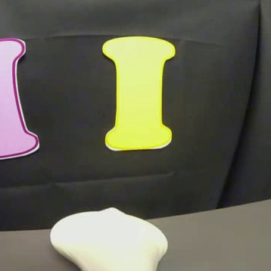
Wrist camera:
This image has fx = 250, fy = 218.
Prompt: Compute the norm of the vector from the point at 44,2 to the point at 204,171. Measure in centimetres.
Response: 72.9

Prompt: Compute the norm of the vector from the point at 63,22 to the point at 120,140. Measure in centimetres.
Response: 37.1

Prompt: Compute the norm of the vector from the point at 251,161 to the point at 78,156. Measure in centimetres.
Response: 57.9

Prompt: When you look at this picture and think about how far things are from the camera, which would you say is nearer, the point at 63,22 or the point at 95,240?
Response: point at 95,240

